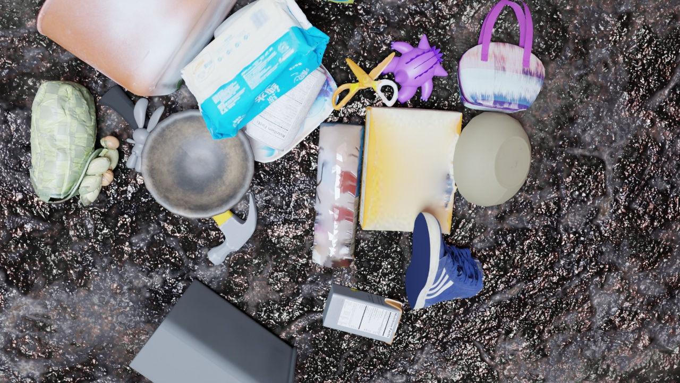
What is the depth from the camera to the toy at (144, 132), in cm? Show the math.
Opposite edges: (163, 105), (138, 172)
Real size parallel to the image plane ≈ 11.0 cm
Size in pixels = √((163 - 138)² + (172 - 105)²) = 72 px
Focal length ≈ 490 px
Distance = focal length × real size / size in pixels = 490 × 11.0 / 72 = 74.9 cm
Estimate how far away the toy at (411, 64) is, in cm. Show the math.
Opposite edges: (423, 34), (423, 100)
Real size parallel to the image plane ≈ 10.3 cm
Size in pixels = 100 - 34 = 66 px
Distance = focal length × real size / size in pixels = 490 × 10.3 / 66 = 76.5 cm
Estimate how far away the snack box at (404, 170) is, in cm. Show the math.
Opposite edges: (410, 108), (410, 231)
Real size parallel to the image plane ≈ 19.7 cm
Size in pixels = 231 - 108 = 123 px
Distance = focal length × real size / size in pixels = 490 × 19.7 / 123 = 78.5 cm
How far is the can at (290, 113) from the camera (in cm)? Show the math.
Opposite edges: (249, 137), (324, 74)
Real size parallel to the image plane ≈ 14.8 cm
Size in pixels = √((324 - 249)² + (137 - 74)²) = 98 px
Distance = focal length × real size / size in pixels = 490 × 14.8 / 98 = 74.0 cm
